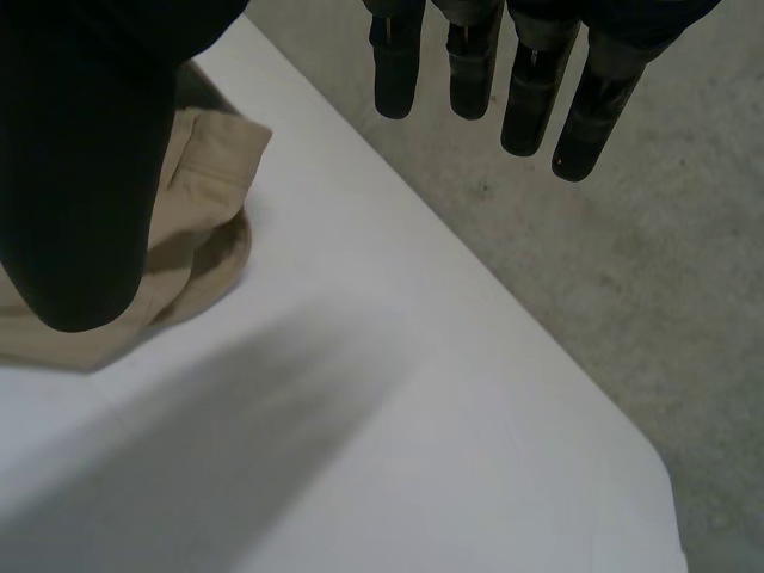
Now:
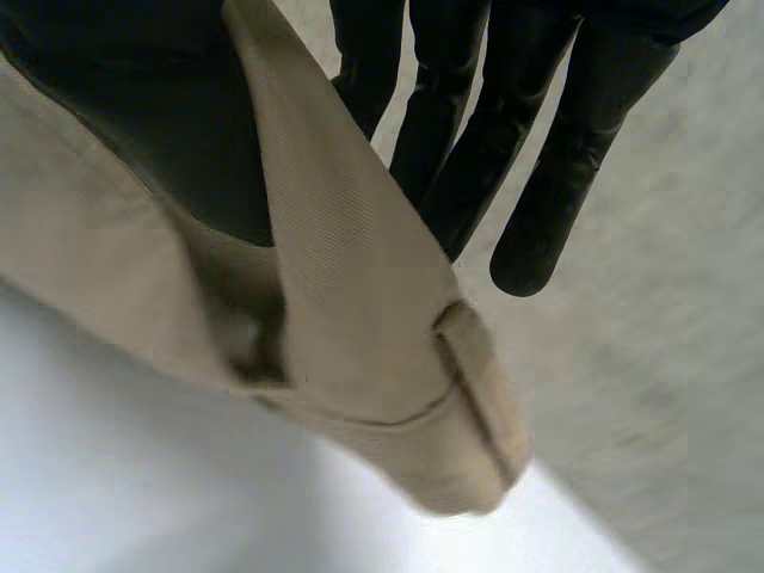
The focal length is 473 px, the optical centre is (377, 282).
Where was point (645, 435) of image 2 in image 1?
[610, 279]
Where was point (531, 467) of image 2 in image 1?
[510, 305]
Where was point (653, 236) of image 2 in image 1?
[646, 96]
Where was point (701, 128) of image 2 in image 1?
out of view
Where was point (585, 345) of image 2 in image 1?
[569, 200]
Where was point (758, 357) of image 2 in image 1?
[718, 211]
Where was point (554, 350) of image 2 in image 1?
[540, 204]
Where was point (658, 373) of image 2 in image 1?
[630, 225]
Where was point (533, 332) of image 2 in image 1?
[522, 187]
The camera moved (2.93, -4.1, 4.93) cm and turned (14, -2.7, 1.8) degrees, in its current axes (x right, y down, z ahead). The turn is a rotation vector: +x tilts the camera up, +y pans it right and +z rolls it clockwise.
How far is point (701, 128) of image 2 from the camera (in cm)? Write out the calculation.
Same point in image 1: out of view, so can't triangulate
Estimated depth ≈ 49.1 cm
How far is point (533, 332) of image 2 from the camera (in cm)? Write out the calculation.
Same point in image 1: (522, 187)
Lens distortion: small
Without the rotation = (522, 187) rotated by (-14, 2.7, -1.8) degrees = (542, 298)
Parallax in y = 298 − 332 = -34 px
Pixels from centre = 298 − 282 = 16 px
Depth = (focal length × move down − pixels from centre × move ahead) ÷ parallax = (473 × (-4.1) − 16 × 4.93) ÷ (-34) = (-1939.3 − 78.88) ÷ (-34) = -2018.18 ÷ (-34) = 59.4 cm
